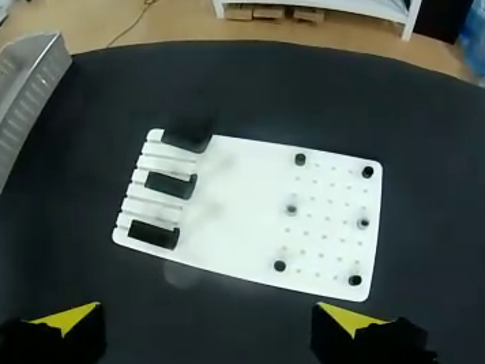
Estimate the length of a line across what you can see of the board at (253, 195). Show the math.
Real size ≈ 15.7 cm
Endpoints: (238, 278), (263, 142)
Size in pixels = √((263 - 238)² + (278 - 142)²) = 138 px
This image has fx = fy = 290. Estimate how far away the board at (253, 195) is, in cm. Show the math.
Distance from the camera = focal length × real size / size in pixels = 290 × 15.7 / 138 = 33.0 cm
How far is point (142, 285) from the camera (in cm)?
31.7
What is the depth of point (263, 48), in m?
0.389
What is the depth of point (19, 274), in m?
0.355
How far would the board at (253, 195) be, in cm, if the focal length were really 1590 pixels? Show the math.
Distance from the camera = focal length × real size / size in pixels = 1590 × 15.7 / 138 = 180.9 cm
